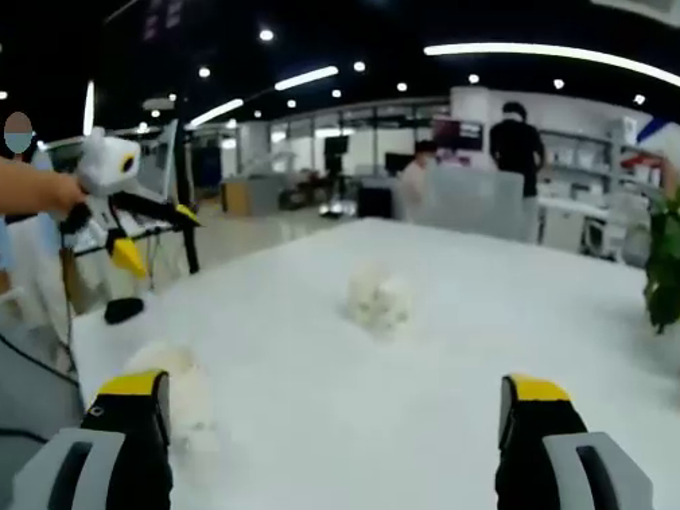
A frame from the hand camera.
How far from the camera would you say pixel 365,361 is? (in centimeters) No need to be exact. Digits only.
38
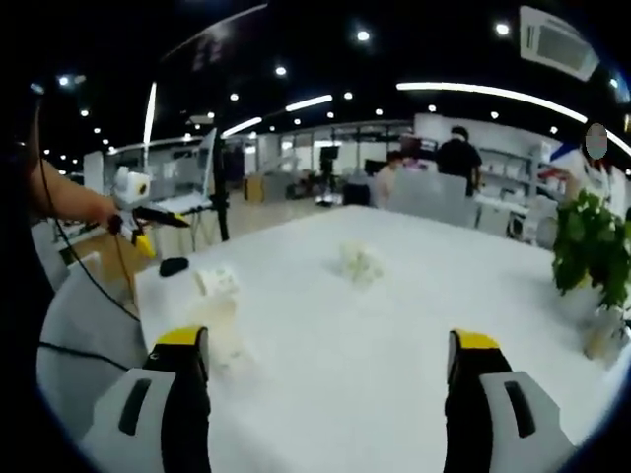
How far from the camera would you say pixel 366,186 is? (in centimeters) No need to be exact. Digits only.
450
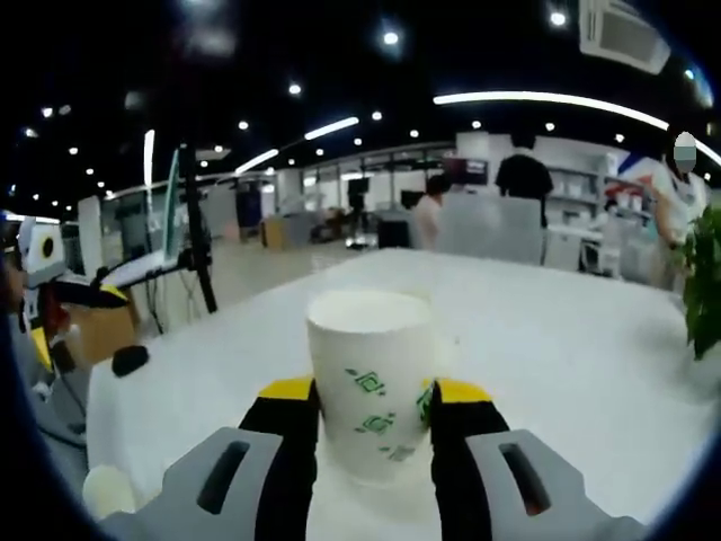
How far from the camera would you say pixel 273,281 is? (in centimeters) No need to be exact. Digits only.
316
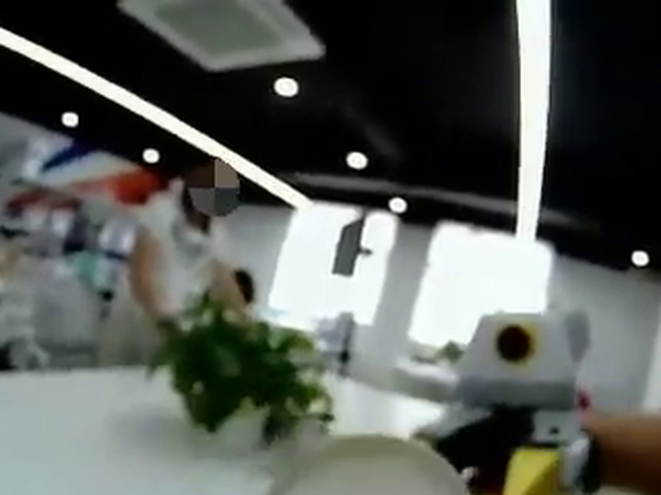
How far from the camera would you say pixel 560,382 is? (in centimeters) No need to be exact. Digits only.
23
